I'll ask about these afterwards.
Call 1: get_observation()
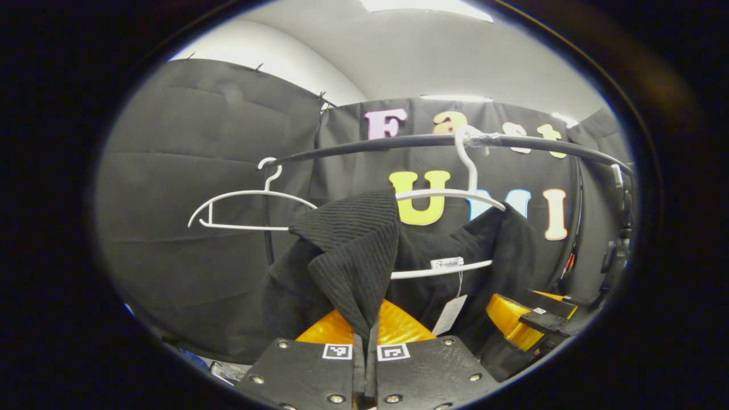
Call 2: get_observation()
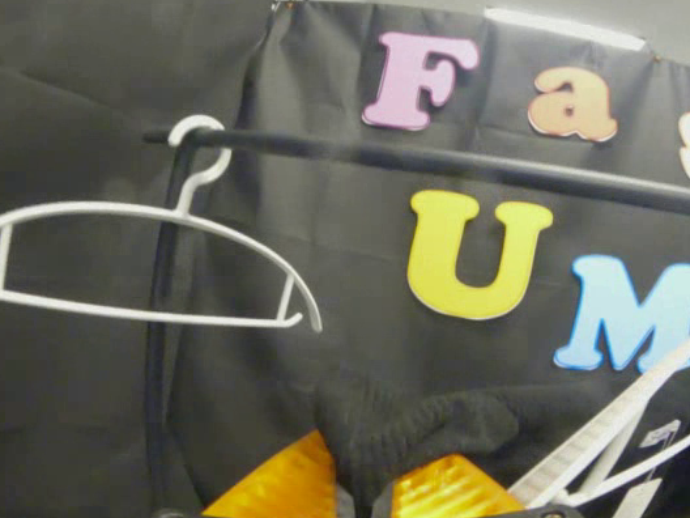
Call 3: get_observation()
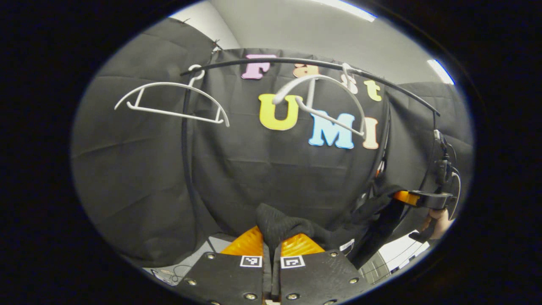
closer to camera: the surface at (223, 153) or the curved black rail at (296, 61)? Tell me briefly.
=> Closer: the curved black rail at (296, 61)
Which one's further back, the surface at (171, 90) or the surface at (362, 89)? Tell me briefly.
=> The surface at (362, 89).
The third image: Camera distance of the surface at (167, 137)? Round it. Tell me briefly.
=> Looks like 72 cm.
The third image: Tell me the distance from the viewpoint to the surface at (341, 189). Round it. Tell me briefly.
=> It's about 82 cm away.
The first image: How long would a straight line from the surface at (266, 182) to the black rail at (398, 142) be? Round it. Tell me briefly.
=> Close to 37 cm.
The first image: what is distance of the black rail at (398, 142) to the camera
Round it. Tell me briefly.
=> It's 26 cm away.
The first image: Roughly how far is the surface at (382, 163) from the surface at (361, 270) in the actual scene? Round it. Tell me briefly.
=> approx 98 cm
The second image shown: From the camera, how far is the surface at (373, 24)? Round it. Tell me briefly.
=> It's 108 cm away.
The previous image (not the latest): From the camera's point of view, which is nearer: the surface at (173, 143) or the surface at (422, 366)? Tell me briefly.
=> the surface at (173, 143)
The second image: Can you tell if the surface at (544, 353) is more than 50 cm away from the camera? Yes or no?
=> Yes
